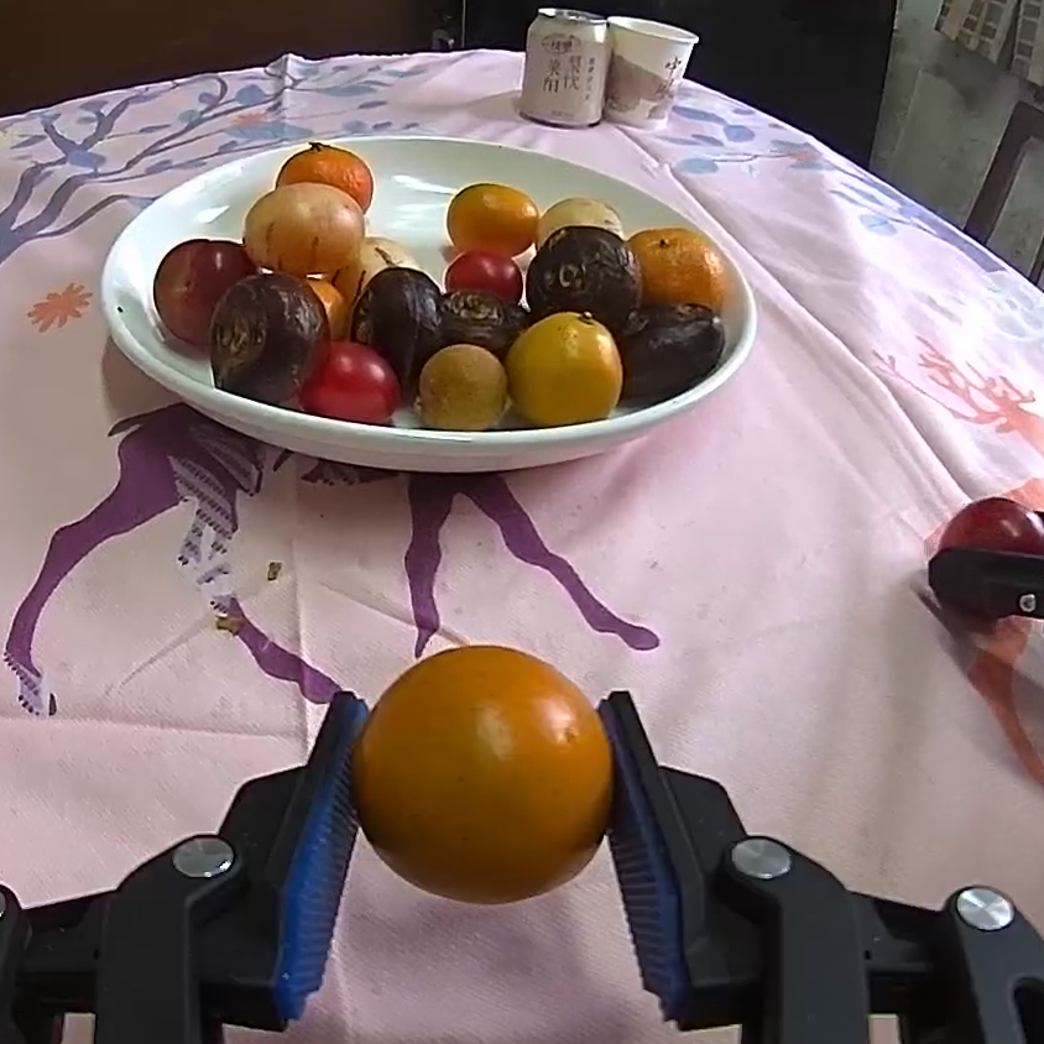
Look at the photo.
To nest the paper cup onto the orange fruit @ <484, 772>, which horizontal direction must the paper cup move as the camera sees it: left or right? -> left
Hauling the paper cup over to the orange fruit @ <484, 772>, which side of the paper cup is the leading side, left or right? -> left
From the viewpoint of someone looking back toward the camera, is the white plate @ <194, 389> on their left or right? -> right
